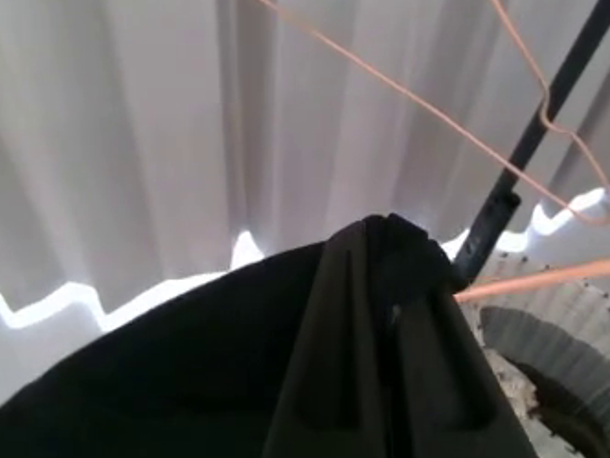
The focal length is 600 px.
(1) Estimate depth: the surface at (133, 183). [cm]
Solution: Around 112.7 centimetres.
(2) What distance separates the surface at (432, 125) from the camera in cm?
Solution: Around 121.3 centimetres.
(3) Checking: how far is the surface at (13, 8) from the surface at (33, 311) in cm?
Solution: Around 70.0 centimetres.
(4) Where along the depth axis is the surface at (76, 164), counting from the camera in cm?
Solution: Around 105.9 centimetres.
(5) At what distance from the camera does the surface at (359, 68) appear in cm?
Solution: Around 105.3 centimetres.
